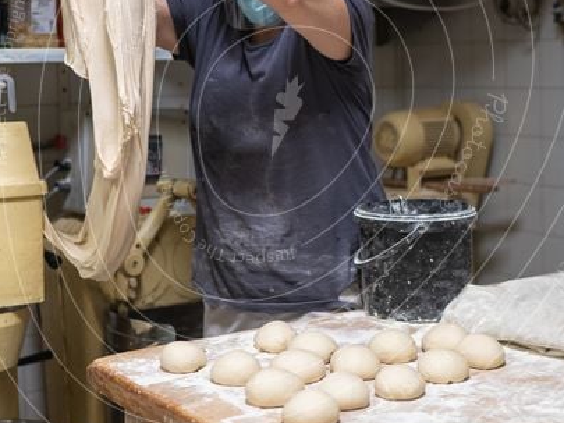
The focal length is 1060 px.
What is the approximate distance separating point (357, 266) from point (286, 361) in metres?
0.38

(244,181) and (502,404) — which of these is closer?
(502,404)

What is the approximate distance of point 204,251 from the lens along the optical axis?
6.73 feet

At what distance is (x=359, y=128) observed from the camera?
2.01 metres

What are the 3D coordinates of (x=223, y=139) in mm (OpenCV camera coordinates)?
(-111, -136, 2004)

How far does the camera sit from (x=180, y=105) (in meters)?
2.85

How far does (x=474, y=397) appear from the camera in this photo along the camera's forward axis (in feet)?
4.63

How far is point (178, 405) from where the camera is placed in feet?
4.53

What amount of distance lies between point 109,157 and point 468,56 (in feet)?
6.72

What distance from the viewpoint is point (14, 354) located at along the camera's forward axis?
1.90 metres

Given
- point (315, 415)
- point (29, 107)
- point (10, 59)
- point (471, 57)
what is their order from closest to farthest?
point (315, 415), point (10, 59), point (29, 107), point (471, 57)

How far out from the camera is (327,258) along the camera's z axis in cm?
194

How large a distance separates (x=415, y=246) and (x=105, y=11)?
64 cm

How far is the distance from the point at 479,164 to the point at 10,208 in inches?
75.8

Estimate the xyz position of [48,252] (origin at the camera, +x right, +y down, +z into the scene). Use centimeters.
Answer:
(-54, 9, 247)

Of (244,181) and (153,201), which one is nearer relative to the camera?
(244,181)

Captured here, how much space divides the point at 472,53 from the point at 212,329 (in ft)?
5.87

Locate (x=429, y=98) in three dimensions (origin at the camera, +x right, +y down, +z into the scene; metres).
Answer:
(0.51, -0.39, 3.64)

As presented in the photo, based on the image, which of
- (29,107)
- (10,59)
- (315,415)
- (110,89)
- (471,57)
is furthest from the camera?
(471,57)

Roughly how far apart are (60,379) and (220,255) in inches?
34.0

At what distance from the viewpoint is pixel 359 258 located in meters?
1.83

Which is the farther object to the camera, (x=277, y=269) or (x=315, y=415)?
(x=277, y=269)

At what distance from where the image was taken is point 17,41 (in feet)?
7.69
